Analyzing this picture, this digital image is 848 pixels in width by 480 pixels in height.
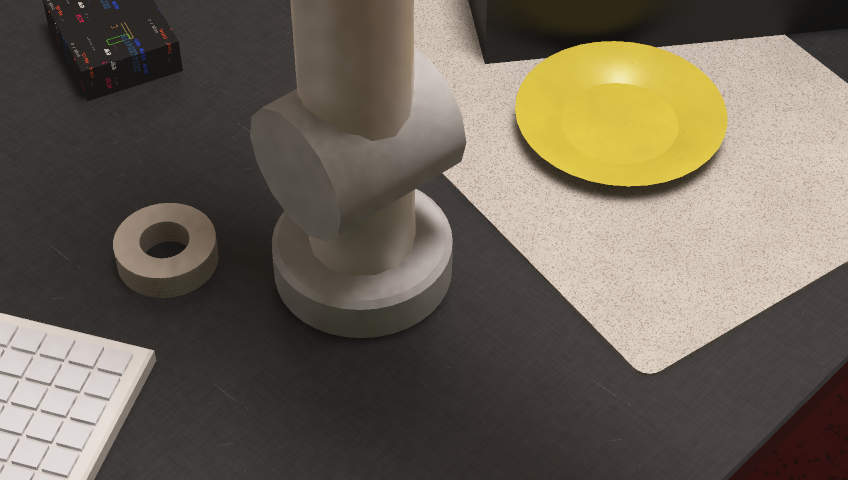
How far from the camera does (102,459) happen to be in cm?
94.8

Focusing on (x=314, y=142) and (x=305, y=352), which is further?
(x=305, y=352)

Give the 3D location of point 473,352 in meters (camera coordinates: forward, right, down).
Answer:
(1.008, 0.031, 0.069)

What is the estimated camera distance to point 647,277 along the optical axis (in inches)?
41.18

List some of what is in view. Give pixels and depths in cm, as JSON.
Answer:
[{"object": "plate", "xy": [621, 113], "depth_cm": 114.3}]

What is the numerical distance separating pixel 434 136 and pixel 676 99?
27.1cm

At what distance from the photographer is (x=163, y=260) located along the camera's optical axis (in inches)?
40.70

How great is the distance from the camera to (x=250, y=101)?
3.811 ft

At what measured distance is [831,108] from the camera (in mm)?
1153

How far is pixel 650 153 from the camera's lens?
43.95 inches

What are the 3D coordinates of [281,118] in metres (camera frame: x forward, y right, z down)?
(0.919, -0.080, -0.068)

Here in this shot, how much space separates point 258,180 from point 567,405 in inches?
10.79

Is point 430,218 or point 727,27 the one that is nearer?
point 430,218

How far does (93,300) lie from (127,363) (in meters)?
0.073

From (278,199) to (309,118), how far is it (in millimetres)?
82

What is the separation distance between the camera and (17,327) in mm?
1001

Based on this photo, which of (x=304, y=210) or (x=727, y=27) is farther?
(x=727, y=27)

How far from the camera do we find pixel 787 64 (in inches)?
46.62
